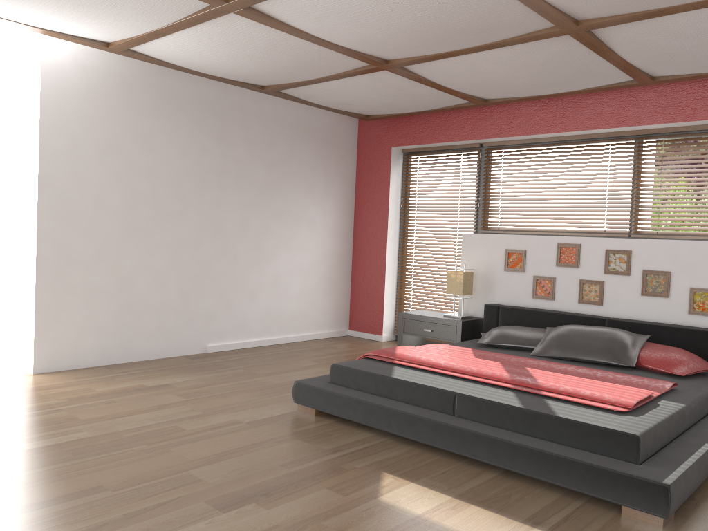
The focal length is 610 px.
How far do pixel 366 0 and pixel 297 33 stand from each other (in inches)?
30.3

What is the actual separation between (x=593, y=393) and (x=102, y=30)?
3659 millimetres

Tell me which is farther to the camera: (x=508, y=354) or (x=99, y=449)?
(x=508, y=354)

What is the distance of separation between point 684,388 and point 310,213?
392 cm

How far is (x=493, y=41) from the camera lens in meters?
3.83

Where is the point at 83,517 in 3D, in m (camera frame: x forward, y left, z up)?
(2.30, 1.02, -0.95)

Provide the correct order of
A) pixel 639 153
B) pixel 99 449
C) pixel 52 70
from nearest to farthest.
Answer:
pixel 99 449 → pixel 52 70 → pixel 639 153

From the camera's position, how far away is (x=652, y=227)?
5.00 m

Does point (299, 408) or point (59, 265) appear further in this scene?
point (59, 265)

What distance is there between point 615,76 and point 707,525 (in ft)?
10.5

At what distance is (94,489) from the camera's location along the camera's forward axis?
2.55m

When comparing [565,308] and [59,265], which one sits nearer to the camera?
[59,265]

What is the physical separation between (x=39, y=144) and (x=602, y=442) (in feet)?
13.5

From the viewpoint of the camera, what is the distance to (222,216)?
5612mm

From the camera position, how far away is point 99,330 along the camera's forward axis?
15.8ft

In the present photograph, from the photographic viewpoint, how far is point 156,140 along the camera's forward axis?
5.08 meters

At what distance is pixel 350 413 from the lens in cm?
351

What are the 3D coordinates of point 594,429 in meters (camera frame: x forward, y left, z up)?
(2.74, -1.08, -0.73)

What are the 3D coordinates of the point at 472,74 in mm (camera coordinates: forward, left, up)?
(4481, -867, 1397)

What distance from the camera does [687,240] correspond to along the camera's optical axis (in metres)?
4.84

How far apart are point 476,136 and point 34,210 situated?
3.87m

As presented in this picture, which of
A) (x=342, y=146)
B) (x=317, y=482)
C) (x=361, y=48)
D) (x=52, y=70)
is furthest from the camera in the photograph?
(x=342, y=146)

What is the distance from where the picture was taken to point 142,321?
509 centimetres
